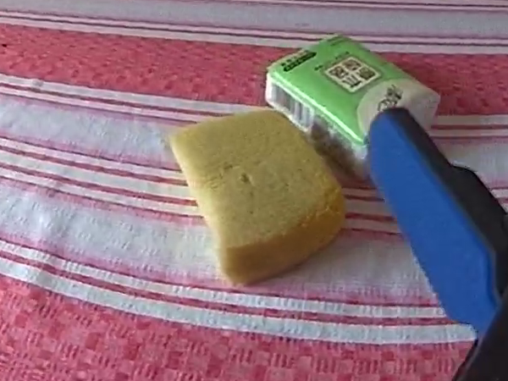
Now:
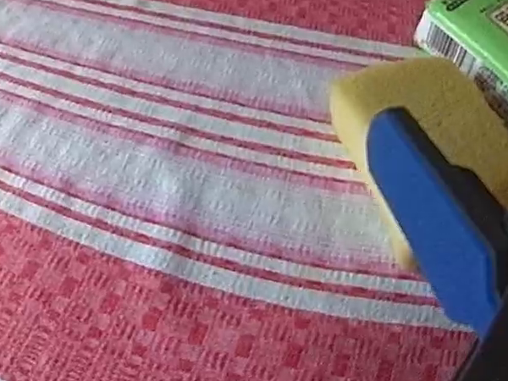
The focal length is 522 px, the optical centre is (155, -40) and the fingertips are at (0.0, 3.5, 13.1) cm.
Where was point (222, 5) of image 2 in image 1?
[103, 83]
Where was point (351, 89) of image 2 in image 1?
[184, 140]
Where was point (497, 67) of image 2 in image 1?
[327, 114]
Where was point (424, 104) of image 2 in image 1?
[248, 147]
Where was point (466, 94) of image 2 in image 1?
[287, 138]
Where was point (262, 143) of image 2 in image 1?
[122, 188]
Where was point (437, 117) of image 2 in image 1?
[257, 157]
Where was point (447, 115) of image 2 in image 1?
[267, 155]
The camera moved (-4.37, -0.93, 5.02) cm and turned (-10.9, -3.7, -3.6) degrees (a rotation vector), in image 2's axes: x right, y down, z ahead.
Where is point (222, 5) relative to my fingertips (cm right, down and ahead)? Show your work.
In image 1: (103, 83)
Lens distortion: small
Corrected for the turn = (103, 83) rotated by (10.9, 3.7, 3.6) degrees = (134, -21)
Shift in x = 134 - 222 = -88 px
Pixels from centre = 134 - 155 = -21 px
Depth = (focal length * move right - pixels from centre * move ahead) / shift = (522 * (-4.37) - (-21) * 5.02) / (-88) = (-2281.14 - (-105.42)) / (-88) = -2175.72 / (-88) = 24.7 cm
Right of the camera = (x - centre x) * depth / focal length = (222 - 155) * 24.7 / 522 = 3.2 cm
Down from the camera = (y - centre y) * depth / focal length = (5 - (-40)) * 24.7 / 522 = 2.1 cm
From the fingertips = (right, down, depth) - fingertips = (3.2, 2.1, 24.7) - (0.0, 3.5, 13.1) = (3.2, -1.4, 11.6) cm
Would the fingertips close on that exact spot? no
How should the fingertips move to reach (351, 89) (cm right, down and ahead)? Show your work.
In image 1: (184, 140)
Lens distortion: too large to triangulate
Depth ~ 15.9 cm
Right of the camera ~ 6.5 cm
Down from the camera ~ 4.2 cm
From the fingertips = (right, down, depth) - fingertips = (6.5, 4.2, 15.9) - (0.0, 3.5, 13.1) = (6.5, 0.7, 2.8) cm
Would the fingertips close on that exact spot? no
